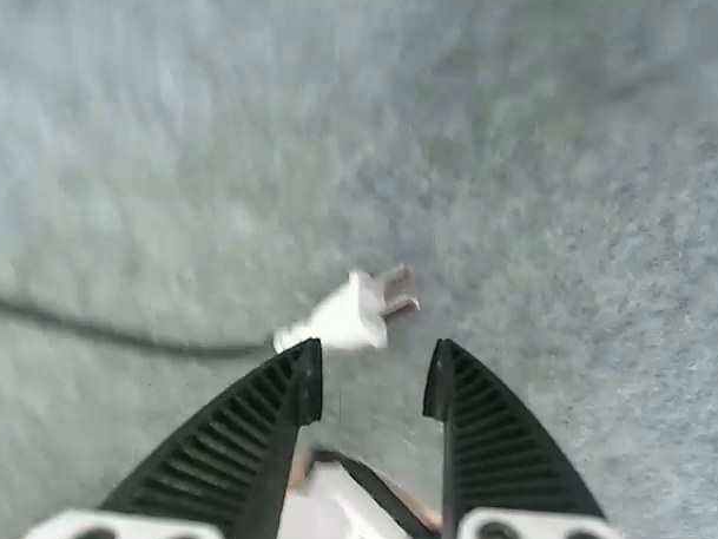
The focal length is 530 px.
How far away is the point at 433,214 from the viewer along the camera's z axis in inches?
6.57

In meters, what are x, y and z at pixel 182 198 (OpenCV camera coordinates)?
(-0.055, -0.022, 0.166)

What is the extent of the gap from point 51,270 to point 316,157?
9.7cm

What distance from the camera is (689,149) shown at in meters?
0.16

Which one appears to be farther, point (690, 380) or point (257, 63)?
point (690, 380)

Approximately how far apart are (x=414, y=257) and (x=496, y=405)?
74mm

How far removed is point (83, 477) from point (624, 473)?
210 millimetres

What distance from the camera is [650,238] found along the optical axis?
0.17m

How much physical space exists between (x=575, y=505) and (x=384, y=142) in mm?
109

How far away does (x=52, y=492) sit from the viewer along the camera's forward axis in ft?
0.71

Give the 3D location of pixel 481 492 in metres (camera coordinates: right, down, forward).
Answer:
(0.019, 0.035, 0.085)

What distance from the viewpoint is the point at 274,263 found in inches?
6.83

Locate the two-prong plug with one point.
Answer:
(356, 311)

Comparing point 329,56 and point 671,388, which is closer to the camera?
point 329,56

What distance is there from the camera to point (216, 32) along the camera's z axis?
0.487 ft

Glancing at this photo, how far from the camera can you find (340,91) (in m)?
0.15

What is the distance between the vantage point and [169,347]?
0.614 feet
